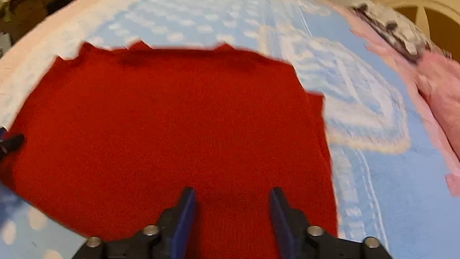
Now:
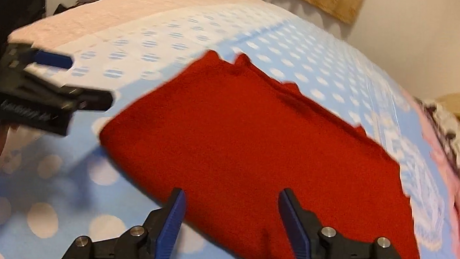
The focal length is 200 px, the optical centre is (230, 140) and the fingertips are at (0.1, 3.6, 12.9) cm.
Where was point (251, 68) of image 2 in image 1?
[91, 51]
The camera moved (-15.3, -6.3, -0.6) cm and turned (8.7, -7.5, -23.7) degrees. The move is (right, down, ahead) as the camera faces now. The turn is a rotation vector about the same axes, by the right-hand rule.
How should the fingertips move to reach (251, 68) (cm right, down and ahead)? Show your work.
In image 1: (91, 51)
Lens distortion: too large to triangulate
Estimated depth: about 29.8 cm
Right of the camera: about 3.3 cm
Down from the camera: about -11.3 cm
From the fingertips = (right, down, depth) - fingertips = (3.3, -11.3, 29.8) - (0.1, 3.6, 12.9) = (3.2, -14.9, 16.9) cm
Is that point where the fingertips would close? no
